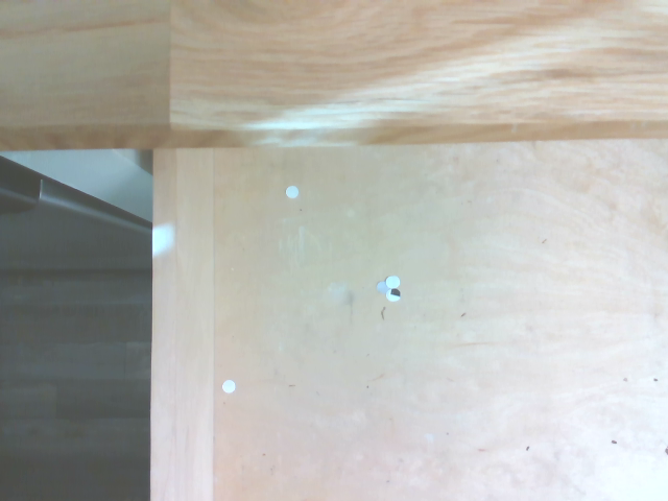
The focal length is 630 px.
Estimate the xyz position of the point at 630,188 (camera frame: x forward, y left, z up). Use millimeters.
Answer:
(398, -185, 40)

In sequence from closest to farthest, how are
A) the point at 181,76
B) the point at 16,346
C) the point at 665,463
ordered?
the point at 181,76
the point at 665,463
the point at 16,346

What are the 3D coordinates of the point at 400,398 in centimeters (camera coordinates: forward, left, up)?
(39.3, -4.1, -9.1)

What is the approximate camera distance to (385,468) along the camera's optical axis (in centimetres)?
38.8

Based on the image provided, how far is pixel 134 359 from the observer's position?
132.4cm

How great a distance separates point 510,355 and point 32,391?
1202 millimetres

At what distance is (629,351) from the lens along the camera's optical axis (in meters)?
0.39

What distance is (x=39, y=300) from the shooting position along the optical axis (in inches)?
52.58

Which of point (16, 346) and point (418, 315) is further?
point (16, 346)

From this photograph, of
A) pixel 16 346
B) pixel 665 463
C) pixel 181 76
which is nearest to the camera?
pixel 181 76

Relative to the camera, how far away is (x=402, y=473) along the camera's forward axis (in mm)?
388

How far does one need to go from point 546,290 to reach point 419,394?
10.2 centimetres

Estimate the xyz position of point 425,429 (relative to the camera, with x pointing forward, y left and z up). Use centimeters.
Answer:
(39.0, -5.6, -10.9)

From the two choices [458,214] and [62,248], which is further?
[62,248]

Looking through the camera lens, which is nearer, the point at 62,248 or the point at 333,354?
the point at 333,354

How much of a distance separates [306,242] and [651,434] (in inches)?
9.54

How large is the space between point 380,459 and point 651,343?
0.18 m

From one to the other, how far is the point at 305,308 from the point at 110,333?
41.16 inches

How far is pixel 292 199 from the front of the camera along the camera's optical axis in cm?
39.9

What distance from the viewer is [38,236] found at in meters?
1.34

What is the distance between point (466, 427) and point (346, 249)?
13.2 centimetres

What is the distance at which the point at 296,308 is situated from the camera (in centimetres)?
39.3

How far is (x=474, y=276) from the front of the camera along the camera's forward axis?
15.58 inches
